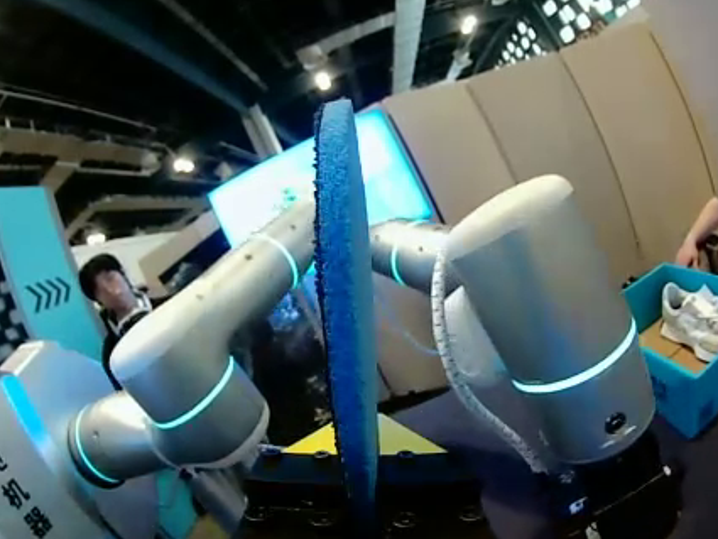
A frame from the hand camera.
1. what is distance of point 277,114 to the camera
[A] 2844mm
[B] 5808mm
B
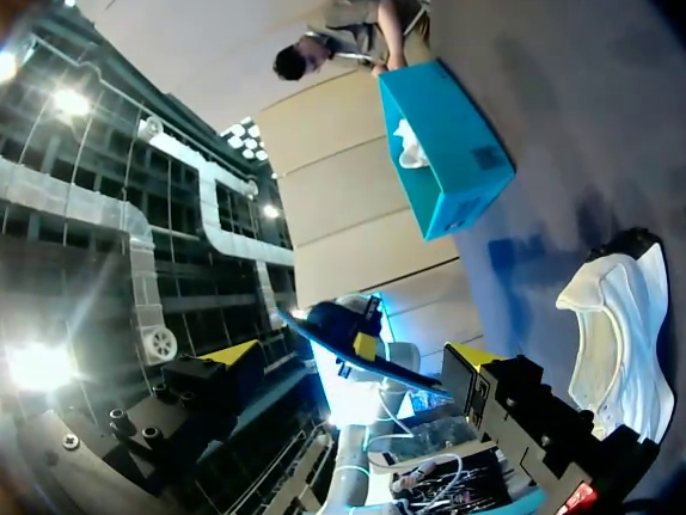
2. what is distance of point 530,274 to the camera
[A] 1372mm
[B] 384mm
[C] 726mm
B
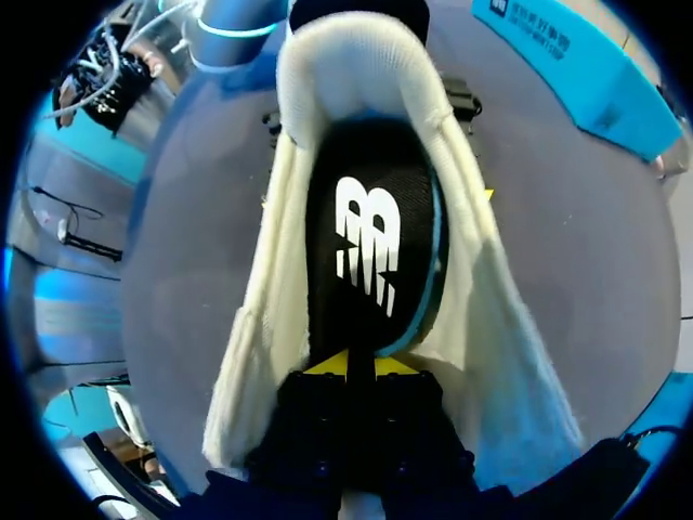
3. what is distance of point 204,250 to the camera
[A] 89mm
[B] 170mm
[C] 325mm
B
